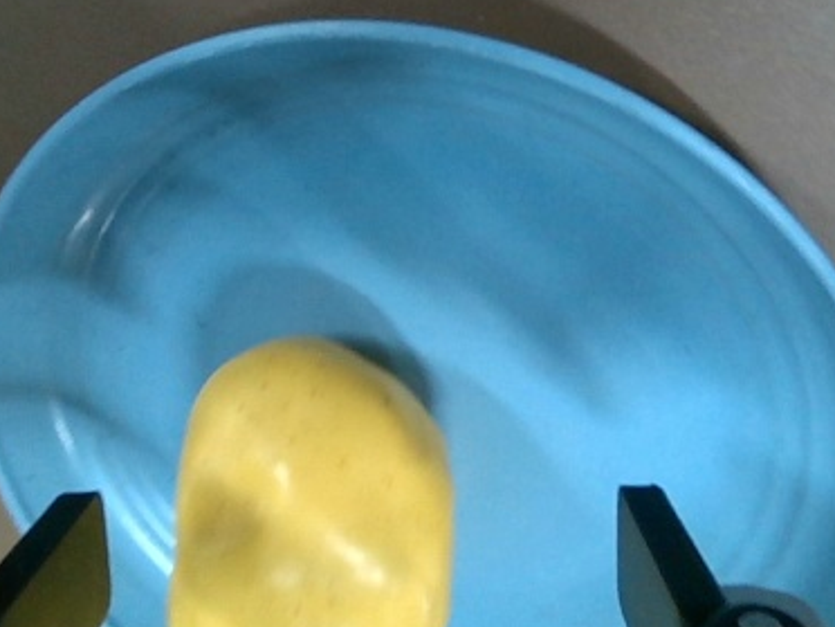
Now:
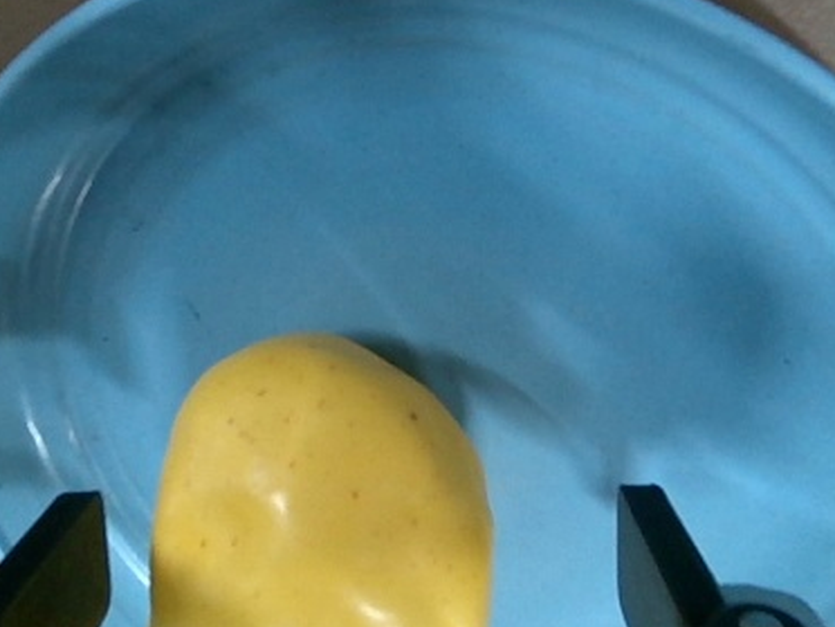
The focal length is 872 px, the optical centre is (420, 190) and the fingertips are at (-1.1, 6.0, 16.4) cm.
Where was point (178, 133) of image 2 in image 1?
[186, 174]
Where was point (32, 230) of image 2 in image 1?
[63, 257]
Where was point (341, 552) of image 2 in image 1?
[332, 510]
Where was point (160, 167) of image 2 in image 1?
[171, 202]
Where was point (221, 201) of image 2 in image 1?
[222, 229]
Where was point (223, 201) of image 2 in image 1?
[224, 229]
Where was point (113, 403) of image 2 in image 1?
[131, 400]
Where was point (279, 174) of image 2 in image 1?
[271, 206]
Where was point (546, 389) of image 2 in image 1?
[494, 375]
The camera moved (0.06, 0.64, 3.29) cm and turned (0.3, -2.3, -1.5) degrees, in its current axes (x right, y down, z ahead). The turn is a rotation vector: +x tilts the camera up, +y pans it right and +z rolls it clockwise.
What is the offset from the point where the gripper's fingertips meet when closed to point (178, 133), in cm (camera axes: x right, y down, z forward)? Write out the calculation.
In image 1: (186, 174)
Lens distortion: small
With the camera's turn undone = (186, 174) rotated by (-0.3, 2.3, 1.5) degrees = (224, 173)
Disparity in x = 224 - 178 = 46 px
Pixels from centre = 224 - 420 = -196 px
Depth = (focal length * move right - pixels from centre * move ahead) / disparity = (872 * 0.06 - (-196) * 3.29) / 46 = (52.32 - (-644.84)) / 46 = 697.16 / 46 = 15.2 cm
Right of the camera = (x - centre x) * depth / focal length = (178 - 420) * 15.2 / 872 = -4.2 cm
Down from the camera = (y - centre y) * depth / focal length = (133 - 190) * 15.2 / 872 = -1.0 cm
Offset = (right, down, depth) - fingertips = (-4.2, -1.0, 15.2) - (-1.1, 6.0, 16.4) = (-3.1, -7.0, -1.2) cm
If I closed now, would that point be between the fingertips? no
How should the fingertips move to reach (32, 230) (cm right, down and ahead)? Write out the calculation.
In image 1: (63, 257)
Lens distortion: small
With the camera's turn undone = (63, 257) rotated by (-0.3, 2.3, 1.5) degrees = (101, 252)
Disparity in x = 101 - 32 = 69 px
Pixels from centre = 101 - 420 = -319 px
Depth = (focal length * move right - pixels from centre * move ahead) / disparity = (872 * 0.06 - (-319) * 3.29) / 69 = (52.32 - (-1049.51)) / 69 = 1101.83 / 69 = 16.0 cm
Right of the camera = (x - centre x) * depth / focal length = (32 - 420) * 16.0 / 872 = -7.1 cm
Down from the camera = (y - centre y) * depth / focal length = (230 - 190) * 16.0 / 872 = 0.7 cm
Offset = (right, down, depth) - fingertips = (-7.1, 0.7, 16.0) - (-1.1, 6.0, 16.4) = (-6.0, -5.3, -0.4) cm
If I closed now, would that point be between the fingertips? no
